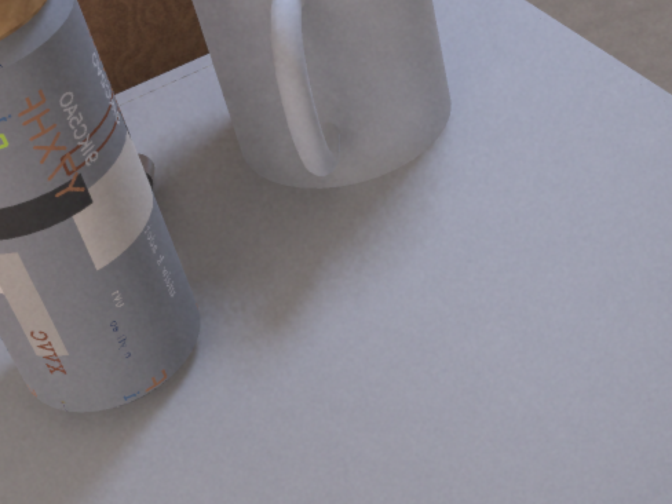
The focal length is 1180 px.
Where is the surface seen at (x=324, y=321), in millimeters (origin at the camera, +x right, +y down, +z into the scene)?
(-4, 23, 383)

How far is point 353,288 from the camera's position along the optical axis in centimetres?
39.2

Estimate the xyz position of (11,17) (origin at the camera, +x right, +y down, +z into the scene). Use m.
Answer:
(-0.081, -0.058, 0.288)

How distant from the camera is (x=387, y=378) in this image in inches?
14.10

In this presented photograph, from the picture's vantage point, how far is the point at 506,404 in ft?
1.12

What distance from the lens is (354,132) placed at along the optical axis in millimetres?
420

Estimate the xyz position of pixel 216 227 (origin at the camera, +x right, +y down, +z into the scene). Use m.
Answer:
(-0.044, -0.009, 0.432)

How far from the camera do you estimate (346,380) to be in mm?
361

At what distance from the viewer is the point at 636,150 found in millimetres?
414

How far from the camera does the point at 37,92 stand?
0.30 meters

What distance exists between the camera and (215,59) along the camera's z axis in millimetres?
425

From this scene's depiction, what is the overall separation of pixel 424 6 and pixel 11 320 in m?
0.18

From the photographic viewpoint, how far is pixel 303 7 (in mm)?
387
